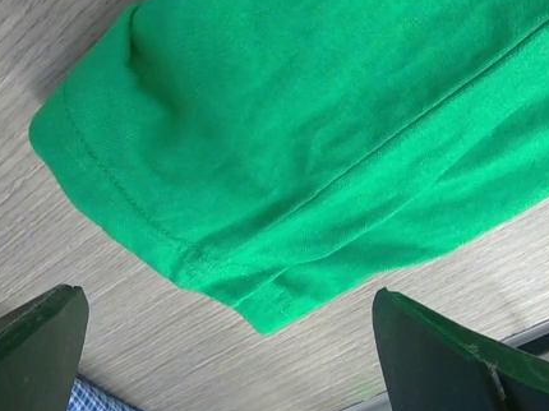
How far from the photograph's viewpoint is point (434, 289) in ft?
0.91

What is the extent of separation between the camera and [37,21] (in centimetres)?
15.3

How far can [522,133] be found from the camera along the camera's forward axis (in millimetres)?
196

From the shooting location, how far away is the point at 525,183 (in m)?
0.22

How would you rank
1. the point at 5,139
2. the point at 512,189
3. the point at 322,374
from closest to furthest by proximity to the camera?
the point at 5,139, the point at 512,189, the point at 322,374

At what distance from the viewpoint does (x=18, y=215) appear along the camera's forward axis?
0.652ft

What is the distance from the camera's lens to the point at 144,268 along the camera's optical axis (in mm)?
230

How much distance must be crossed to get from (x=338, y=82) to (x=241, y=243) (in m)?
0.07

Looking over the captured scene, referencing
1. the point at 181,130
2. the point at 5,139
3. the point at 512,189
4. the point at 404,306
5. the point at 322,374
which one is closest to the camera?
the point at 404,306

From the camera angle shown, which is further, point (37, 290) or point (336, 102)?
point (37, 290)

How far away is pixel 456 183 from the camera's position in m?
0.21

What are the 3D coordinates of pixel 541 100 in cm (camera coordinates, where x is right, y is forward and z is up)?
(9.6, 18.9, 3.8)

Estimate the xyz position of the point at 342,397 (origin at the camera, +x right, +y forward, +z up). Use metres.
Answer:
(0.047, 0.342, -0.133)

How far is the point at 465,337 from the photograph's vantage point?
0.334ft

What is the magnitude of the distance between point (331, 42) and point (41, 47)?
0.09 m

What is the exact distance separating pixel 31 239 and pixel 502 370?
189mm

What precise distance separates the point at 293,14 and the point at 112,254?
135mm

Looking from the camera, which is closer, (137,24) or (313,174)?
(137,24)

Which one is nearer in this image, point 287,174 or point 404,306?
point 404,306

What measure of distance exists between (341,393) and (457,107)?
24.0 centimetres

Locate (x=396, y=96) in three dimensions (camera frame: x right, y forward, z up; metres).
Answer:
(0.037, 0.158, 0.033)

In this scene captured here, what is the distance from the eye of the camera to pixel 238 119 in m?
0.15

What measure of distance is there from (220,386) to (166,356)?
4.8cm
